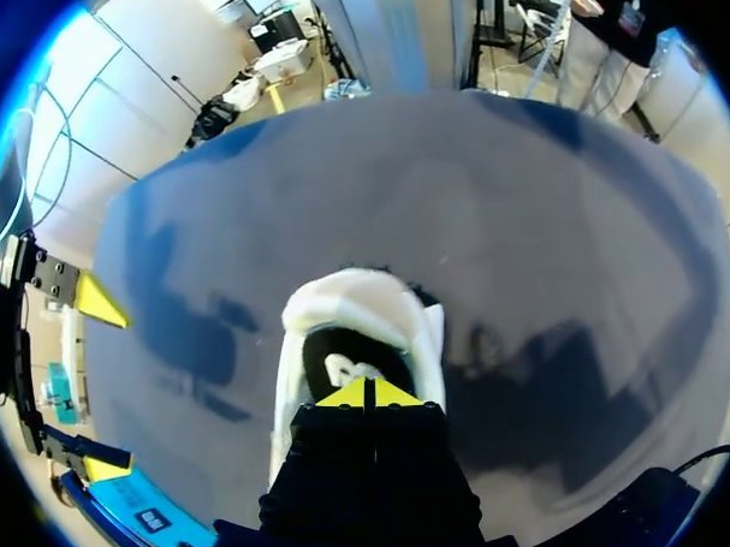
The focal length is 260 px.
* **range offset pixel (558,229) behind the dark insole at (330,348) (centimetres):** 6.4
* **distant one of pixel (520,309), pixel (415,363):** pixel (520,309)
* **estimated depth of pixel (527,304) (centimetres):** 17.5
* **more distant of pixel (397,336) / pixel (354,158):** pixel (354,158)
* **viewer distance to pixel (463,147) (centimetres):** 22.2
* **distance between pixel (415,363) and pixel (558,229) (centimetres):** 19.2
